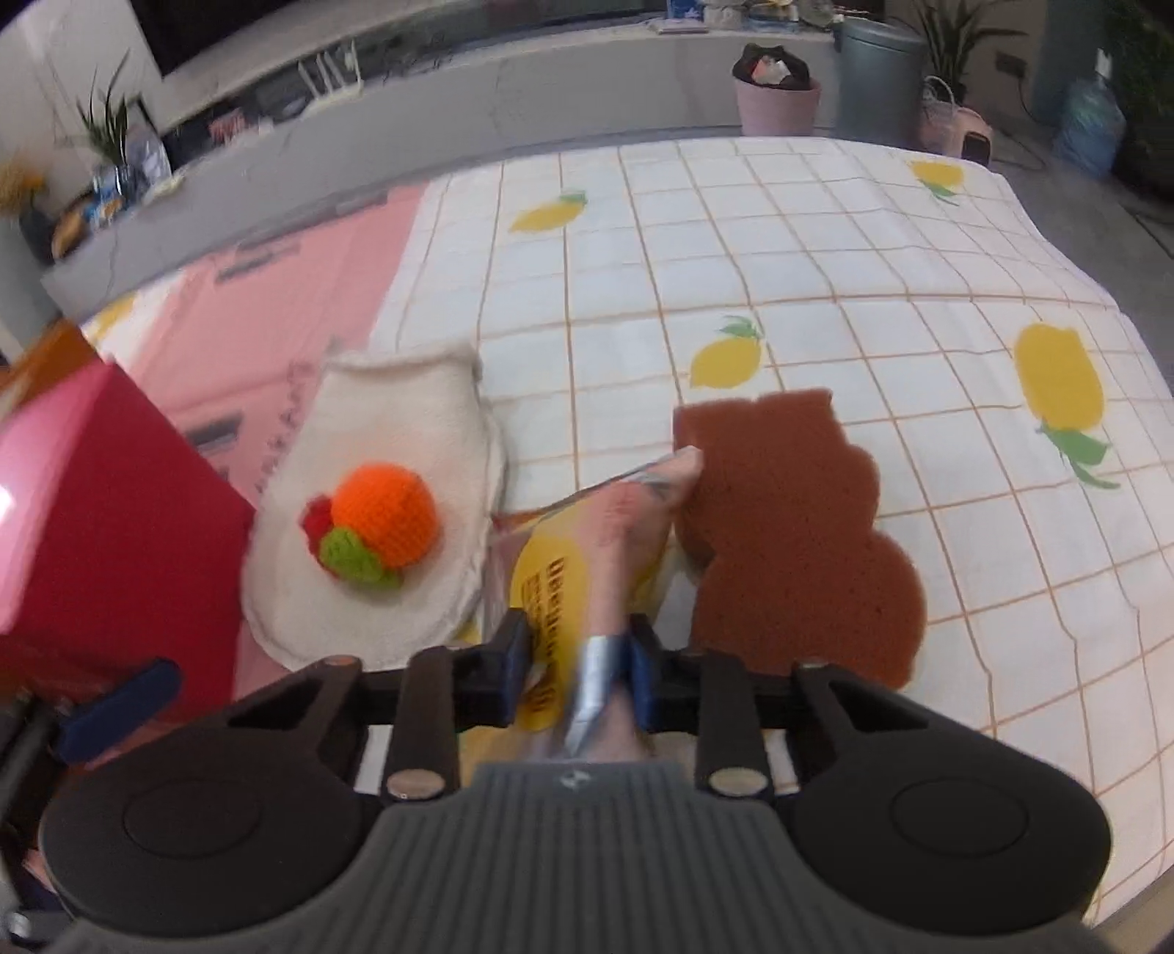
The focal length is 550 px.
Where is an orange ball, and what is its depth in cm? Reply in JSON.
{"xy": [385, 501], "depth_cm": 17.9}
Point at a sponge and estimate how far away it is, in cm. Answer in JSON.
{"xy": [800, 581], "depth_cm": 15.0}
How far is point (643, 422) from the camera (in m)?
0.230
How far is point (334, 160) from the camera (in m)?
1.260
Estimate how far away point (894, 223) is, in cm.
28.7
